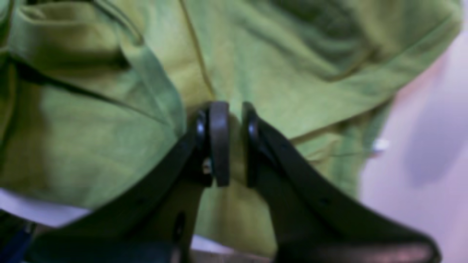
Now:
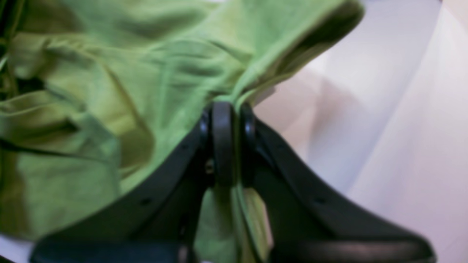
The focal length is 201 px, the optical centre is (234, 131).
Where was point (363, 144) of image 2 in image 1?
[463, 122]
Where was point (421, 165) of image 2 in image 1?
out of view
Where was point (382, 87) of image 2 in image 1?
out of view
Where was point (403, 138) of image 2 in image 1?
out of view
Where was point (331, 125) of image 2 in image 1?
[434, 95]
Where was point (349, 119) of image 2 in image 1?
[455, 90]
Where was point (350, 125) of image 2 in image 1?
[455, 98]
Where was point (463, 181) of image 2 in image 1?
out of view
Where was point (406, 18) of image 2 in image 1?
out of view
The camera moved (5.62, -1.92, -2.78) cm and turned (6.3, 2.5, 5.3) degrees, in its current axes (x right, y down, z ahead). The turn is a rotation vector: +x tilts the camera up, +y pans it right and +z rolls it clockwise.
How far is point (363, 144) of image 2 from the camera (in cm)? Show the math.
Same point in image 1: (463, 122)
Lens distortion: too large to triangulate
Depth ≈ 20.7 cm
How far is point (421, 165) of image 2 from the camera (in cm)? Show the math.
Same point in image 1: out of view, so can't triangulate
Depth ≈ 23.1 cm
